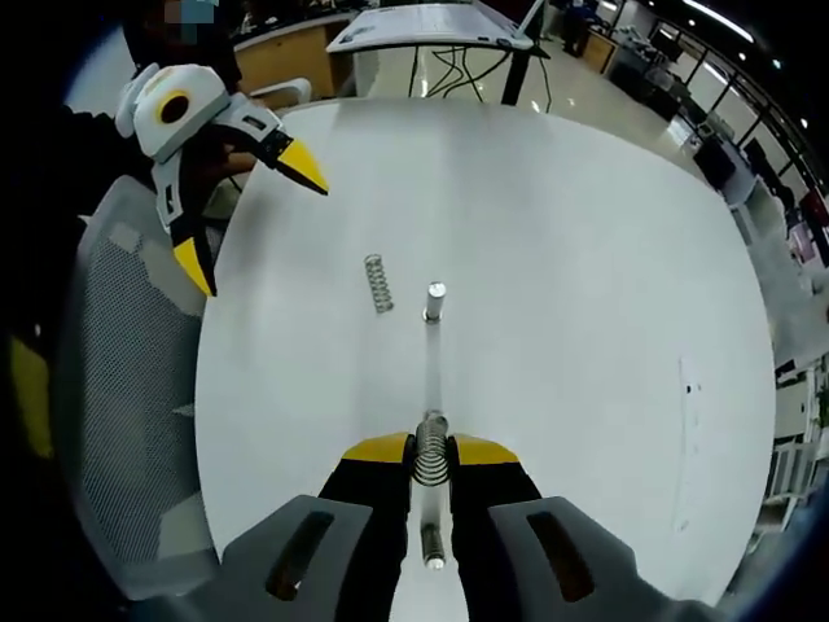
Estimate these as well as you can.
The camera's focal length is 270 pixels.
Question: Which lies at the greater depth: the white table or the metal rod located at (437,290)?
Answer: the white table

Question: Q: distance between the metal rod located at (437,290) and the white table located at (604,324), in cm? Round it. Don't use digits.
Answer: nineteen centimetres

